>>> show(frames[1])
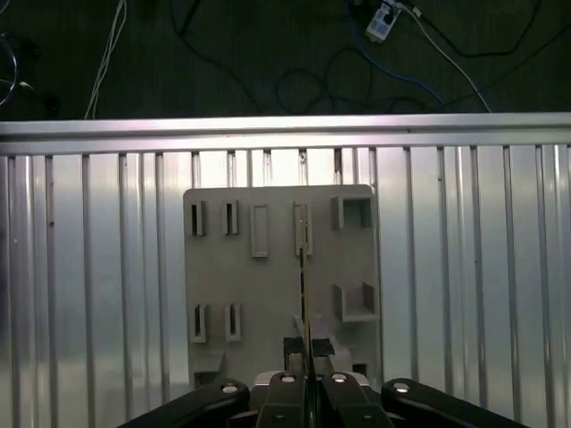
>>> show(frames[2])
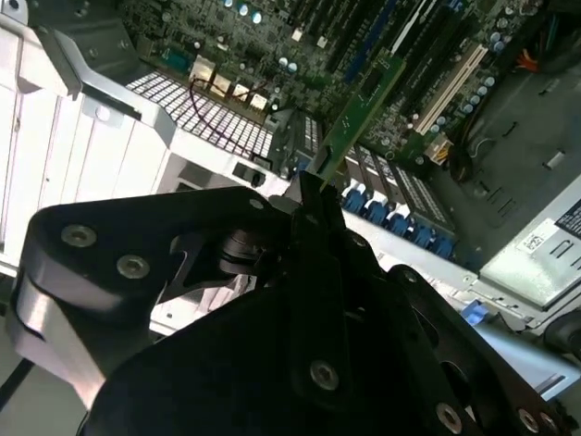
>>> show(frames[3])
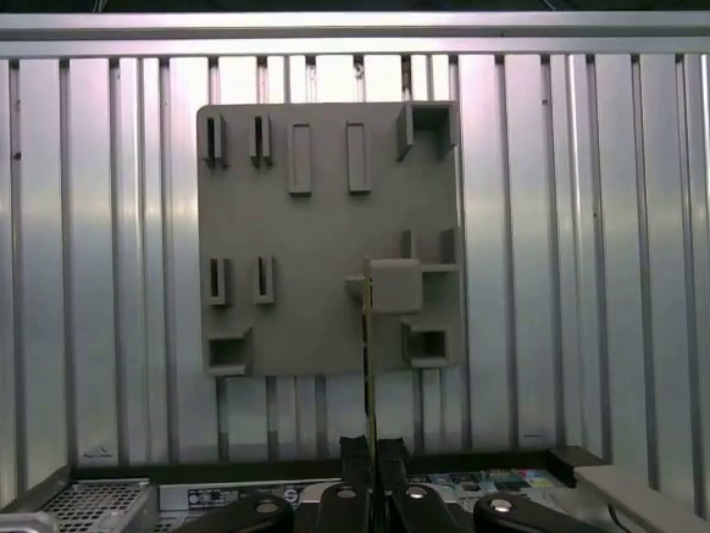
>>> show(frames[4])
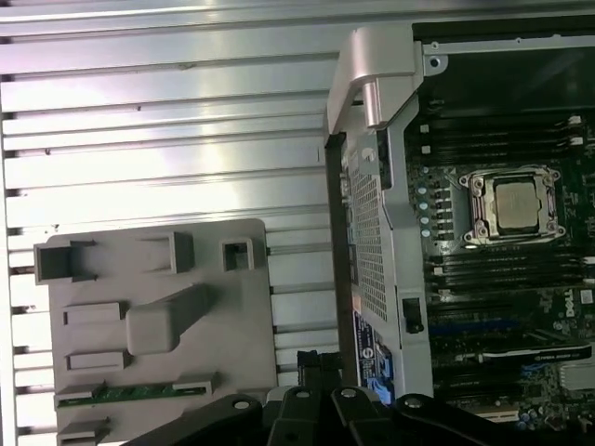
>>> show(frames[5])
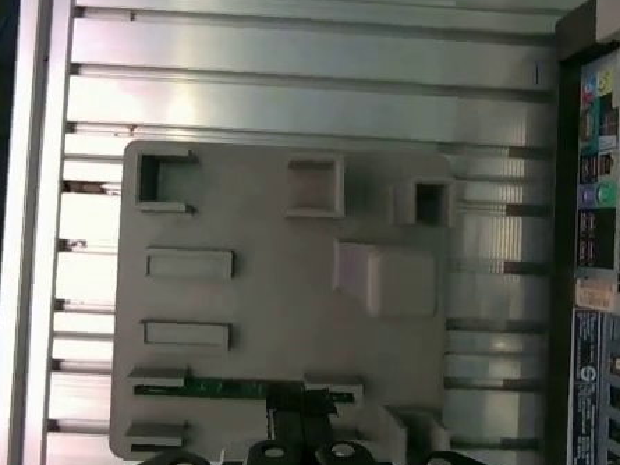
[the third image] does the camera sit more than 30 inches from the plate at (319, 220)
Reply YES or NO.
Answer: NO
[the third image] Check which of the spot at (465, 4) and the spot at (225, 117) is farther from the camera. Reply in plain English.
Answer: Comparing the spot at (465, 4) with the spot at (225, 117), the object at greater depth is the spot at (465, 4).
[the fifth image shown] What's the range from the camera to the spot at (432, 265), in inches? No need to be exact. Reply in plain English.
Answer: The spot at (432, 265) appears at a camera distance of 9 inches.
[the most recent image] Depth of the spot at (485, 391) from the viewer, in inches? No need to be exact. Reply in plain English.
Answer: The spot at (485, 391) sits 15 inches from the camera.
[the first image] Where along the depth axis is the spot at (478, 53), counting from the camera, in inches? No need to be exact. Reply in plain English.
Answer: From where the picture was taken, the spot at (478, 53) is about 51 inches away.
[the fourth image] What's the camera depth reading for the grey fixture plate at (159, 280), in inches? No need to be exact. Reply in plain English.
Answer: The depth of the grey fixture plate at (159, 280) is 14 inches.
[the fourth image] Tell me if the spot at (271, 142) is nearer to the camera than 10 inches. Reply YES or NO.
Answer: NO
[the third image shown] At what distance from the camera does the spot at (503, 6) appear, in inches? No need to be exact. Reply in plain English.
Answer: The camera sees the spot at (503, 6) at a depth of 51 inches.
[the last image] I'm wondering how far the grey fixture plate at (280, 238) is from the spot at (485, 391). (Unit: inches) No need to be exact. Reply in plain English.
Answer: The segment joining the spot at (485, 391) and the grey fixture plate at (280, 238) has a length of 7 inches.
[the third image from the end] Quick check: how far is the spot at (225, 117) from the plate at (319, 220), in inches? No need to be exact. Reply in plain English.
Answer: Measured in 3D, the distance from the spot at (225, 117) to the plate at (319, 220) is 4 inches.
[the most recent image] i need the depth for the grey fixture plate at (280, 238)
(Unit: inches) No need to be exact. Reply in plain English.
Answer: Relative to the camera, the grey fixture plate at (280, 238) sits at a depth of 14 inches.
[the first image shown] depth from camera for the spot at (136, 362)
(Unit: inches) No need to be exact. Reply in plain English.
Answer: From where the picture was taken, the spot at (136, 362) is about 15 inches away.
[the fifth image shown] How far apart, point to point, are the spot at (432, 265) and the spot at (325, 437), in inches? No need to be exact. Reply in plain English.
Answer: A string stretched from the spot at (432, 265) to the spot at (325, 437) would measure 5 inches.
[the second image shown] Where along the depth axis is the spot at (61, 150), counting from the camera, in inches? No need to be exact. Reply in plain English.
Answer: The distance between the camera and the spot at (61, 150) comes out to 16 inches.
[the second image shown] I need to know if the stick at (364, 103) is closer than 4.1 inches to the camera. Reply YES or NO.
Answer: NO
